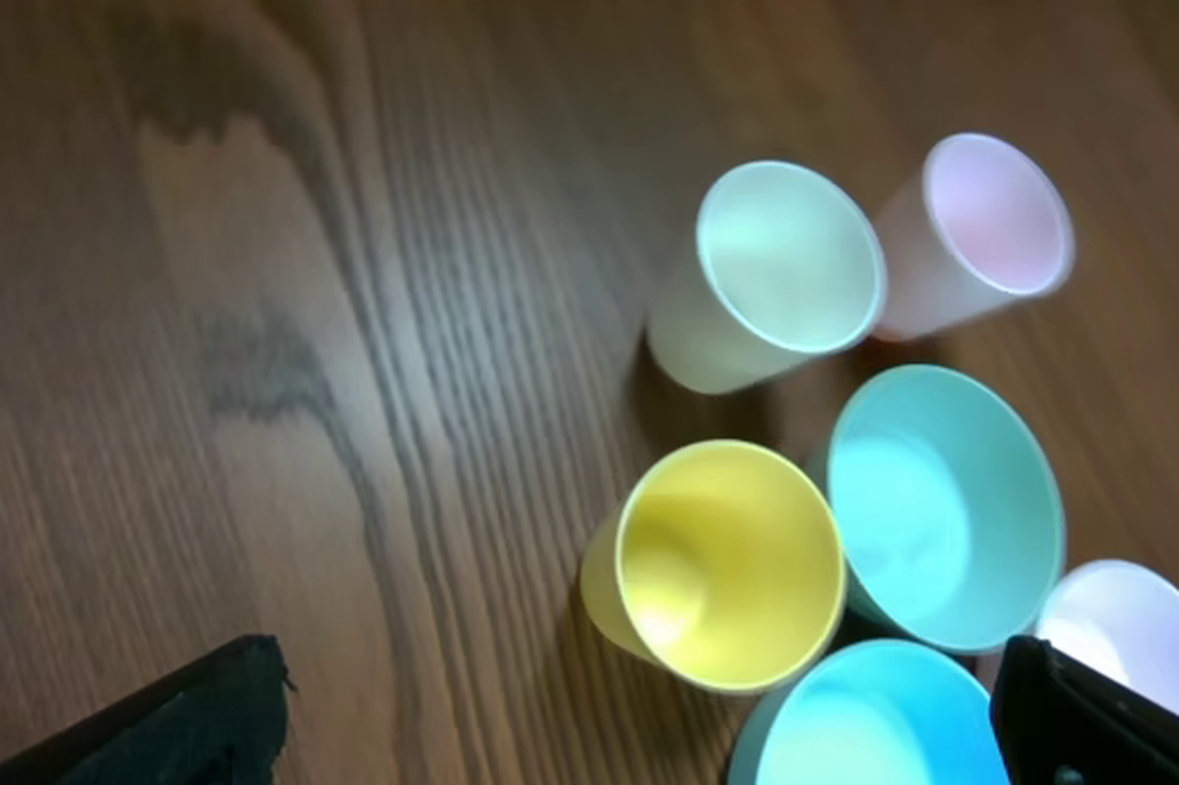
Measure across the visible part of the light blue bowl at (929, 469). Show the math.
Actual size ≈ 12.2 cm
Opposite edges: (898, 369), (986, 650)
Apparent size = √((986 − 898)² + (650 − 369)²) = 294 px
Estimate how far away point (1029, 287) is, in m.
0.31
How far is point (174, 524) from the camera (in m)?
0.26
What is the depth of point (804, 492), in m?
0.25
